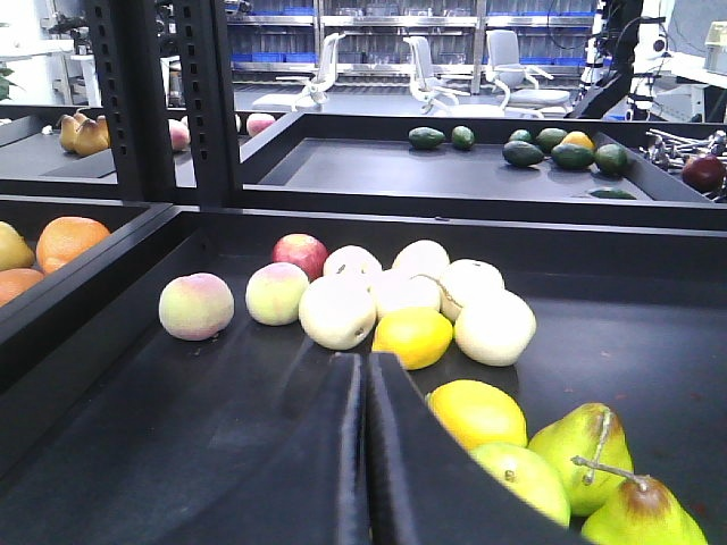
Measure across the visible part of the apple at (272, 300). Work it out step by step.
True size ≈ 7.8 cm
Endpoints: (264, 324), (285, 262)
Size in the image = √((285 − 264)² + (324 − 262)²) = 65 px
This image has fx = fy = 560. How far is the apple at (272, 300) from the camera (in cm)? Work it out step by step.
Depth = focal length × true size / size in the image = 560 × 7.8 / 65 = 67.2 cm
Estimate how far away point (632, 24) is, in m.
2.123
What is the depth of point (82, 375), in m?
0.567
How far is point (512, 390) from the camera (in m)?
0.566
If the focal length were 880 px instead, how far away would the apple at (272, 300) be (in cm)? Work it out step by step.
Depth = focal length × true size / size in the image = 880 × 7.8 / 65 = 105.6 cm
